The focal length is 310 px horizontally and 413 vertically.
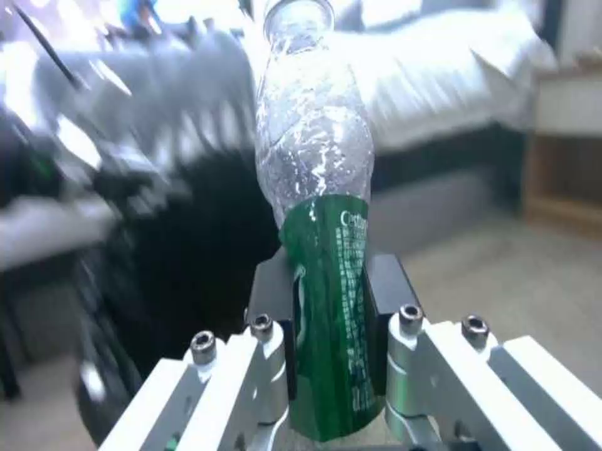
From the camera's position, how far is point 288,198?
12.0 centimetres

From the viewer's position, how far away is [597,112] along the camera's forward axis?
1.118 metres

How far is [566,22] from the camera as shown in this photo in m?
1.179

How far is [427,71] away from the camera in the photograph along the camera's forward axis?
0.952m

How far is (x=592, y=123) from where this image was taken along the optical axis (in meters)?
1.105

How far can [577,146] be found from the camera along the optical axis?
3.880 feet
